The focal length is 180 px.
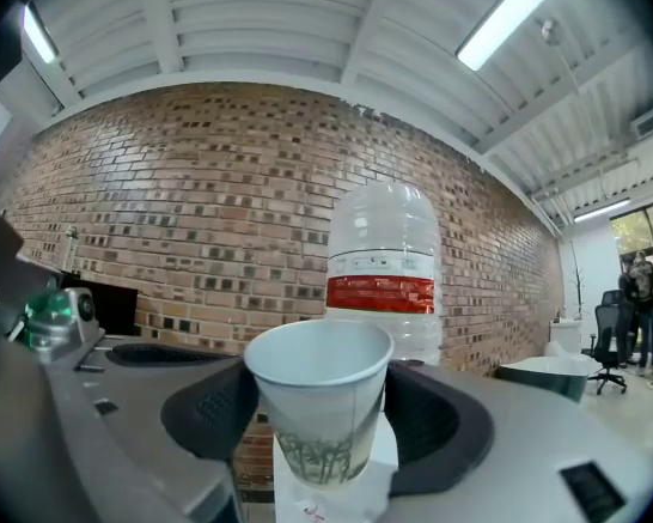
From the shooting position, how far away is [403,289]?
25.7cm

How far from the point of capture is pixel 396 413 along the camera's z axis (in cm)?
6.6

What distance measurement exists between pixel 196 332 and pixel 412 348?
71.9 centimetres

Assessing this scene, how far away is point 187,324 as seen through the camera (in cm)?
56.0

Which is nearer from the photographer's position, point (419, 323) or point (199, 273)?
point (419, 323)

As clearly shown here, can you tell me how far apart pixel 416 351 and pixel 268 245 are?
24.86 inches

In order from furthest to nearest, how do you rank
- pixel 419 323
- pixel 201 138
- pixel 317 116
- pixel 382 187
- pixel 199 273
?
pixel 317 116 > pixel 201 138 > pixel 199 273 > pixel 382 187 > pixel 419 323

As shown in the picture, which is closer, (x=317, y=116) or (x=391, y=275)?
(x=391, y=275)

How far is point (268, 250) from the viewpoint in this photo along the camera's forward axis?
0.704 m

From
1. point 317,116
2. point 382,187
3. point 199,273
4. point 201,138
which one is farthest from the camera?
point 317,116

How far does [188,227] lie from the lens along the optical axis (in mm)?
632

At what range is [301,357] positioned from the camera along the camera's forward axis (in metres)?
0.095

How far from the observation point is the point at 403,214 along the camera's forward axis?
0.290m

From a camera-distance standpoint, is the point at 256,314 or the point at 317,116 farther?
the point at 317,116

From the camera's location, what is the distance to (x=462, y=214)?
110.3cm

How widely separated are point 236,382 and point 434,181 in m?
1.424

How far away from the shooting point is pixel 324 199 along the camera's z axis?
32.28 inches

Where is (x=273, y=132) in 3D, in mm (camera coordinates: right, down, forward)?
(-279, -697, 831)

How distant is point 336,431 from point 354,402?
2.0 cm

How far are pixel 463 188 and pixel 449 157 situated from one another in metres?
0.303

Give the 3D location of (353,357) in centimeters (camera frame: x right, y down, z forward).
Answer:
(1.6, 5.5, 9.5)

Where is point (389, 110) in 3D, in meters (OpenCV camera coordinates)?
(0.491, -1.172, 1.134)

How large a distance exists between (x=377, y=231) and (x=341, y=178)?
0.688 m
